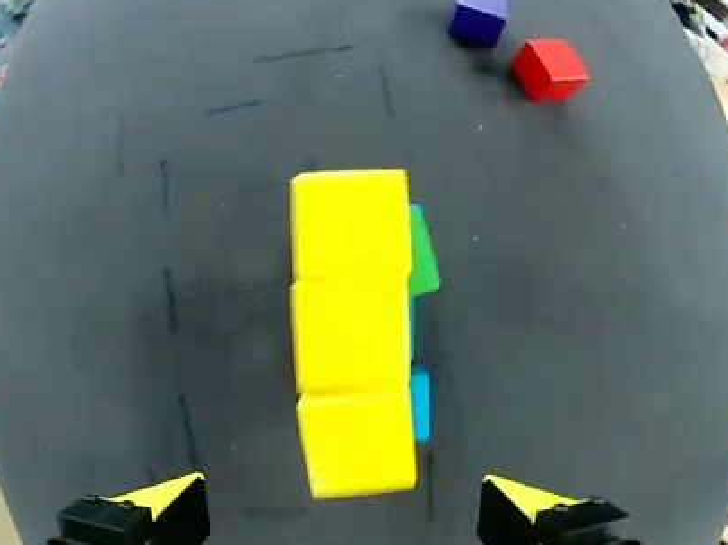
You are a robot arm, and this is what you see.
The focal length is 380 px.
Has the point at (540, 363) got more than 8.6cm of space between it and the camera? yes
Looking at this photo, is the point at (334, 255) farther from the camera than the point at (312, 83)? no
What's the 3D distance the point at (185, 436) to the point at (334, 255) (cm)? about 15.1cm
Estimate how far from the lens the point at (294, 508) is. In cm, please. about 17.4cm
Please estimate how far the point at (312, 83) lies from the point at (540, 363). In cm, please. about 20.2cm
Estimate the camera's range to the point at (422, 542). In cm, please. about 17.3cm
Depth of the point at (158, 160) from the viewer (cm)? about 19.5cm
